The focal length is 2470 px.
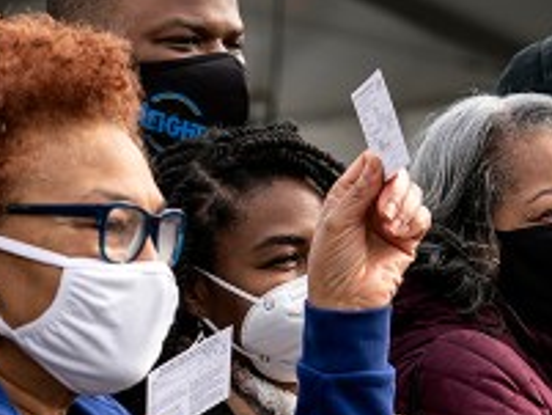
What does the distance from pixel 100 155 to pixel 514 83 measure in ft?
6.01

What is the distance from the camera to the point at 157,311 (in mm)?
2901

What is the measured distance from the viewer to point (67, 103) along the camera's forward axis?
2.90 m

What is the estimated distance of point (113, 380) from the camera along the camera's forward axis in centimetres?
286

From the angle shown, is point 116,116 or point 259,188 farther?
point 259,188

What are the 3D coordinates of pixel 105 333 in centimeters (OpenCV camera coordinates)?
(-19, 14, 282)

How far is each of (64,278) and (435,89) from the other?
9.10 m

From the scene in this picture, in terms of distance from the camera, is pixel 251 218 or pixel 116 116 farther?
pixel 251 218

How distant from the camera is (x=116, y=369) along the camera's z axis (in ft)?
9.29

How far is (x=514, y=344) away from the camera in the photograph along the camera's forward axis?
3.75 metres

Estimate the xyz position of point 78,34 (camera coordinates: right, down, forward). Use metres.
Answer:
(-0.24, -0.21, 2.99)

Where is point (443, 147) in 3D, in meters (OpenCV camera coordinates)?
(0.26, -0.10, 3.87)

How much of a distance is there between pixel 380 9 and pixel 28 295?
8.65 m

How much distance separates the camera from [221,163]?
12.4 ft

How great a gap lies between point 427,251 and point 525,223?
0.53ft

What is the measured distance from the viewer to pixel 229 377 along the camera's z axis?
3438 millimetres

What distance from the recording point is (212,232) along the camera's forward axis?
3741mm

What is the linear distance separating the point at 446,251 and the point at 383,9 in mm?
7652

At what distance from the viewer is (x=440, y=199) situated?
3830 millimetres

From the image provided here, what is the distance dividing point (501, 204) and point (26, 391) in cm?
113

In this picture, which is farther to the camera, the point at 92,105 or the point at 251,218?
the point at 251,218
